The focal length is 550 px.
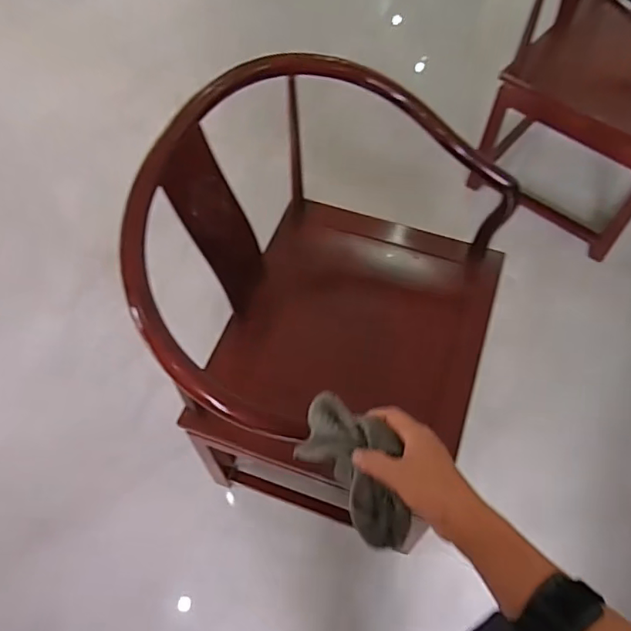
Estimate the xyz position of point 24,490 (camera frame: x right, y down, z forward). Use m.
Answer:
(-0.739, 0.444, 1.400)

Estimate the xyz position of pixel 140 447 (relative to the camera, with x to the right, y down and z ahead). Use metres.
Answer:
(-0.449, 0.338, 1.410)

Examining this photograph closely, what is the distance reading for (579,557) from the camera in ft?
4.529

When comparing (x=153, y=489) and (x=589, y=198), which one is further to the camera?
(x=589, y=198)

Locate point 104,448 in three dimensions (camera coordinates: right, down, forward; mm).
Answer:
(-544, 343, 1423)

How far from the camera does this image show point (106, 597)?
1.324m

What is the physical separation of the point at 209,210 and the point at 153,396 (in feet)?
2.254

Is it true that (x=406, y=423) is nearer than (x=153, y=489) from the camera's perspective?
Yes

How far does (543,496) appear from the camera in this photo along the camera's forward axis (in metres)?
1.458

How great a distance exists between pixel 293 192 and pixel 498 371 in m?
0.812

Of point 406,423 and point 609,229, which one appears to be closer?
point 406,423

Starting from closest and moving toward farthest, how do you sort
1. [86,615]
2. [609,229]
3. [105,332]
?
1. [86,615]
2. [105,332]
3. [609,229]

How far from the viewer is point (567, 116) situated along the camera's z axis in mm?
1605

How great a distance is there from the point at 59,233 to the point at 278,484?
1.019 m

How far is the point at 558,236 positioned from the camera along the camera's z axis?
1709 millimetres

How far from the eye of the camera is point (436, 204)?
73.76 inches

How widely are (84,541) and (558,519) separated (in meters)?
1.205

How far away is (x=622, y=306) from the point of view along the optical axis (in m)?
1.719

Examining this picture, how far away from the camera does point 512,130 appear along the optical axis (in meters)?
1.924

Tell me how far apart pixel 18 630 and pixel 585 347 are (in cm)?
171.7

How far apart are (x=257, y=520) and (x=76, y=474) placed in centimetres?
48.6

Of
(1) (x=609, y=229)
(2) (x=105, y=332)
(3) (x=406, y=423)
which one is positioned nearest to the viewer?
(3) (x=406, y=423)

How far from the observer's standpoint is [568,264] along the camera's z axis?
5.665 ft
